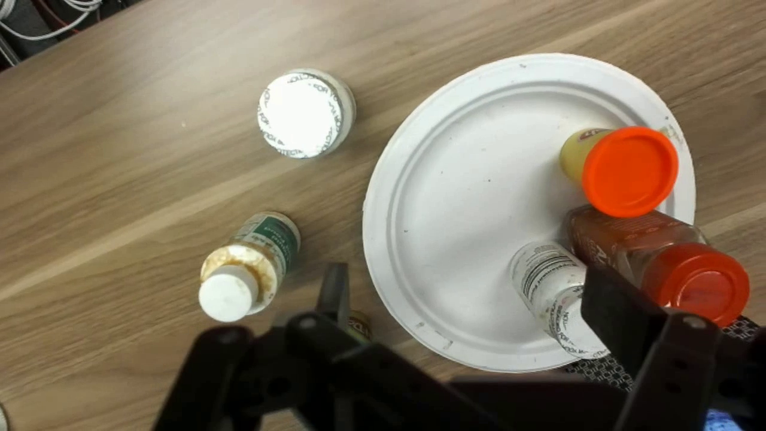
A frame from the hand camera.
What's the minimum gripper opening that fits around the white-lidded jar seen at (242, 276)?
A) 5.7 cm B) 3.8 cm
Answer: B
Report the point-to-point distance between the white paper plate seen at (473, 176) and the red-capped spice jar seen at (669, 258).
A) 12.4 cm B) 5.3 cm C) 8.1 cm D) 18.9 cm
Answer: A
